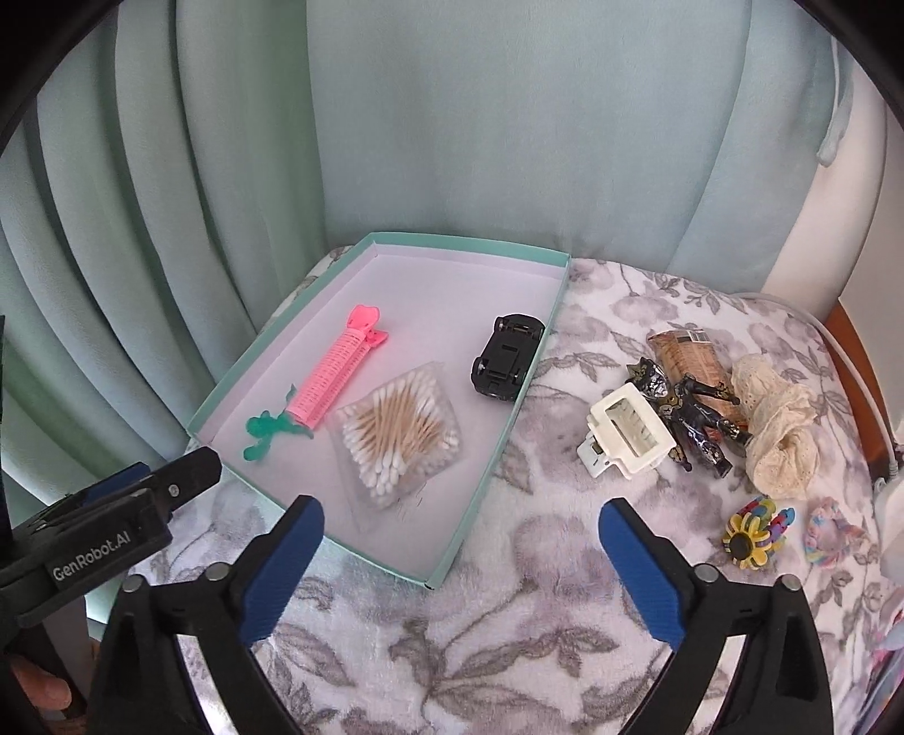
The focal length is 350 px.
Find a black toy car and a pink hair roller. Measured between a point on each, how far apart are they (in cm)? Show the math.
Black toy car: pixel (506, 357), depth: about 22.3 cm
Pink hair roller: pixel (334, 376), depth: about 23.8 cm
Difference in the image plane: about 12.1 cm
Depth difference = 23.8 - 22.3 = 1.5 cm
Distance = sqrt(difference in the image plane^2 + depth difference^2) = sqrt(12.1^2 + 1.5^2) = 12.2 cm
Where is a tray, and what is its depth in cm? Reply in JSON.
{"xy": [498, 447], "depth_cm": 18.1}
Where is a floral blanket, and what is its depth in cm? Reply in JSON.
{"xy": [452, 651], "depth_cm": 14.4}
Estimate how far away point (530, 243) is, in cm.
33.3
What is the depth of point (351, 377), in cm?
26.4
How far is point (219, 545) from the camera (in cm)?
18.6
